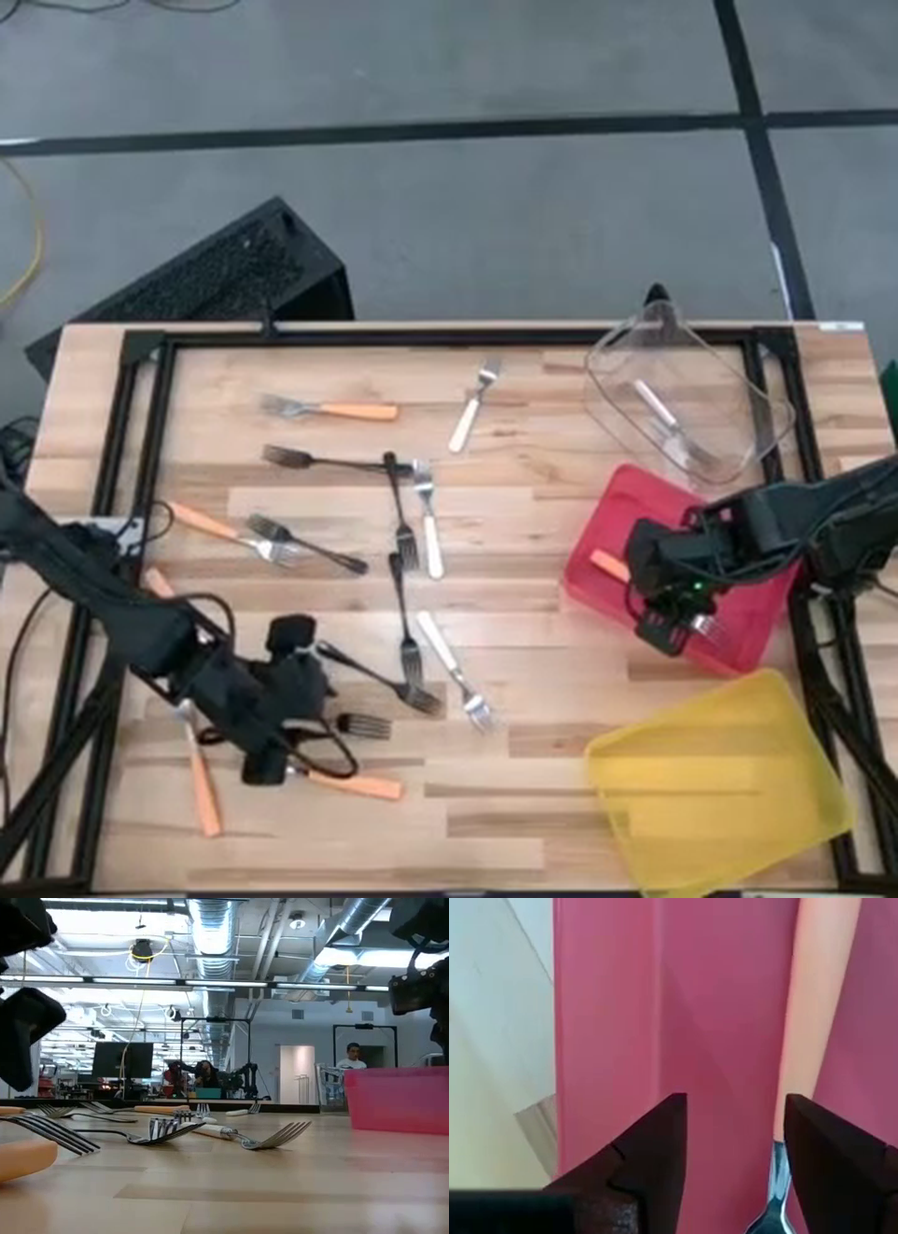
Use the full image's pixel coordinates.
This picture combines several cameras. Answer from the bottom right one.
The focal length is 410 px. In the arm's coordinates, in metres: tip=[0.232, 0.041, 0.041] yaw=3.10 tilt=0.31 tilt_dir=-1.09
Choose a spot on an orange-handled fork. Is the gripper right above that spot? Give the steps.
Orange-handled fork: pixel (812, 1003)
Spot straight below the gripper: (745, 1080)
Offset right in the picture: about 0.022 m
Offset up in the picture: about 0.029 m
Picture right, in the arm's axes = (cos(yaw), sin(yaw)) = (cos(3.10), sin(3.10)) = (-0.999, 0.042)
Picture up, in the arm's axes = (-sin(yaw), cos(yaw)) = (-0.042, -0.999)
Move = offset right * picture right + offset up * picture up = 0.022 * (-0.999, 0.042) + 0.029 * (-0.042, -0.999) = (-0.023, -0.028) m
Goal = tip + move = (0.232, 0.041) + (-0.023, -0.028) = (0.209, 0.013) m
Distance to move = sqrt((-0.023)^2 + (-0.028)^2) = 0.036 m
Lined up (within 0.02 m)? 0.036 >= 0.02, so no
